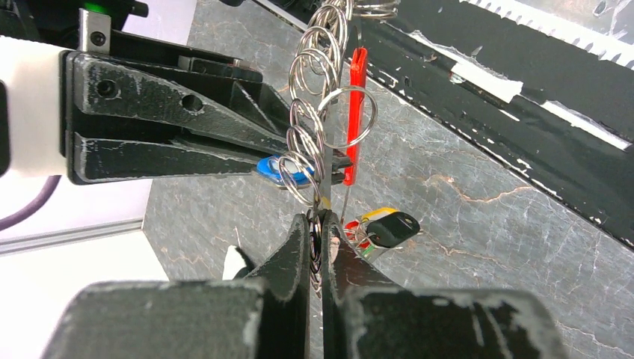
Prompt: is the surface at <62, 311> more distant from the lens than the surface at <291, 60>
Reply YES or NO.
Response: YES

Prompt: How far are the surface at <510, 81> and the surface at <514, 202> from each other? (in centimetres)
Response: About 11.8 cm

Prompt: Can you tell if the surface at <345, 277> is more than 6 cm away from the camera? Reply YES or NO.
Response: YES

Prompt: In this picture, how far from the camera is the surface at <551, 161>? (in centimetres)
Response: About 29.6 cm

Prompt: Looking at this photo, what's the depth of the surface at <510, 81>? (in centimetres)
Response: About 31.1 cm

